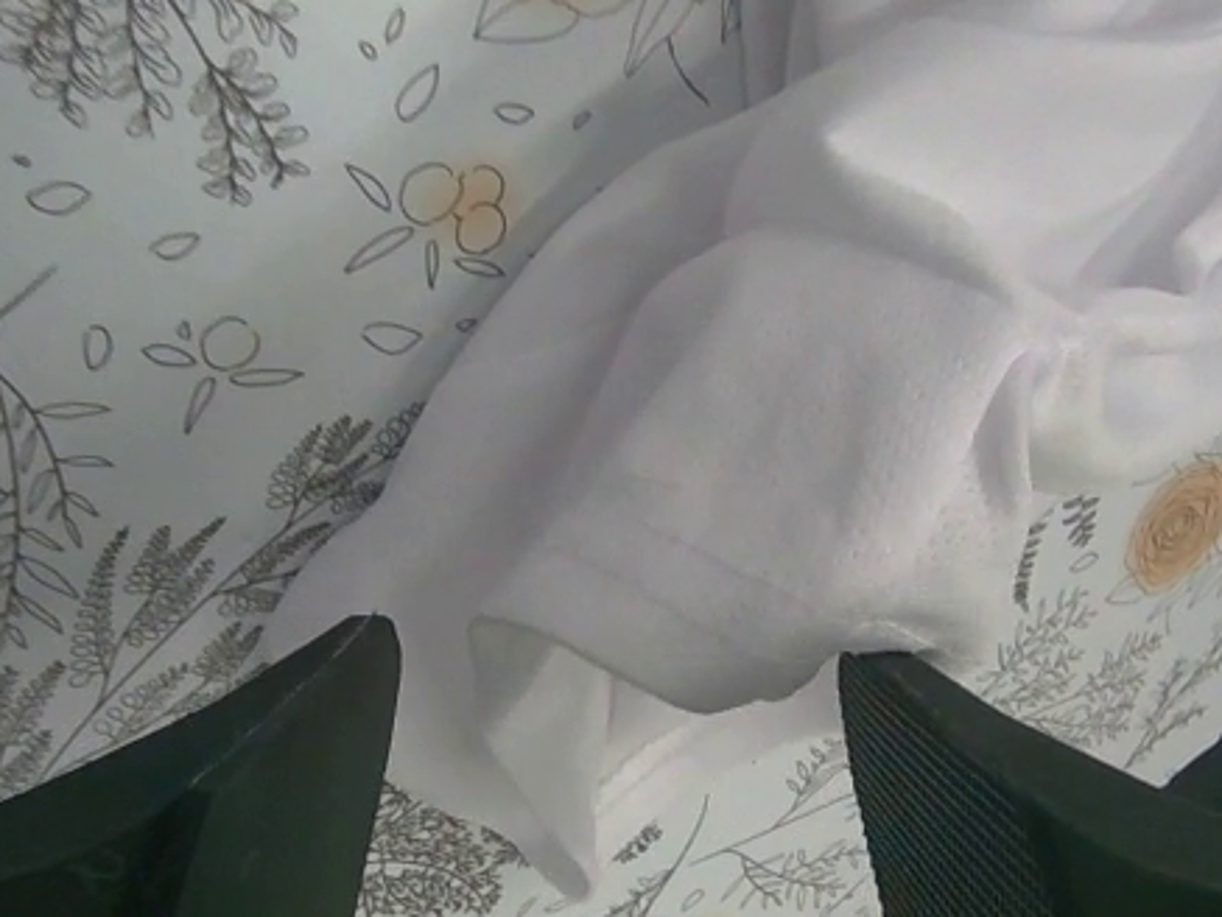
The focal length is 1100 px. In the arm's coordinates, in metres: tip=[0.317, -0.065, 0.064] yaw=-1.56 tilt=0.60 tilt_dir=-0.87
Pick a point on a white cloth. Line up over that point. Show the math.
White cloth: at (1117, 132)
Going straight down, the gripper lands at: (608, 645)
Offset right in the image ≈ 0.069 m
Offset up in the image ≈ 0.063 m
Image right, in the arm's axes = (cos(yaw), sin(yaw)) = (cos(-1.56), sin(-1.56)) = (0.011, -1.000)
Image up, in the arm's axes = (-sin(yaw), cos(yaw)) = (1.000, 0.011)
Move = offset right · image right + offset up · image up = 0.069 · (0.011, -1.000) + 0.063 · (1.000, 0.011) = (0.064, -0.068) m
New position = tip + move = (0.317, -0.065) + (0.064, -0.068) = (0.381, -0.133) m
Length of the move = √(0.064² + (-0.068)²) = 0.093 m
Lined up already (within 0.02 m)? 0.093 ≥ 0.02, so no
